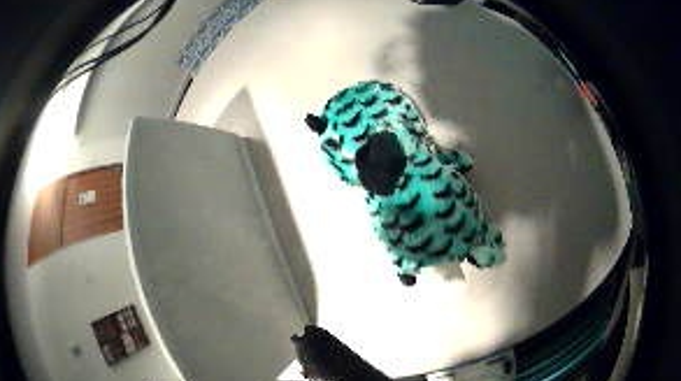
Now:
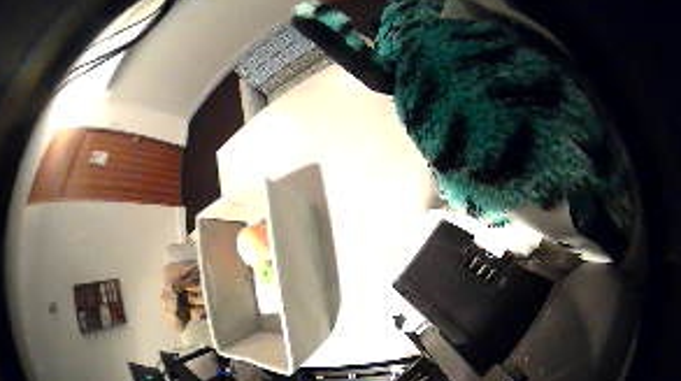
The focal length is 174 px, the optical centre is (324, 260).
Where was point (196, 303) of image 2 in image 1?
hidden
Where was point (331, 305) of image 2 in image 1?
[303, 292]
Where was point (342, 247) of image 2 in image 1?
[295, 184]
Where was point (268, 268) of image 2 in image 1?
hidden
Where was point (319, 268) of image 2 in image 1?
[264, 231]
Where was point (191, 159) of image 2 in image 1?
hidden
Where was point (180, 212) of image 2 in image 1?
hidden
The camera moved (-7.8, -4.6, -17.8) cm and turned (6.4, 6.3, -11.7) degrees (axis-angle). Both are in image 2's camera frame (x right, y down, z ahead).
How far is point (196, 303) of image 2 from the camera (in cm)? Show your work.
Match in image 1: hidden, so can't triangulate
Depth by eye: about 84.9 cm
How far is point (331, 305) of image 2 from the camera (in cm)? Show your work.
Match in image 1: (303, 292)
Lens distortion: small
Corrected for the turn = (303, 292) rotated by (-6.4, -6.3, 11.7) degrees = (274, 306)
Shift in x = 274 - 331 = -57 px
Pixels from centre = 274 - 324 = -50 px
Depth = (focal length * move right - pixels from centre * move ahead) / shift = (174 * (-7.8) - (-50) * (-17.8)) / (-57) = (-1357.2 - 890) / (-57) = -2247.2 / (-57) = 39.4 cm
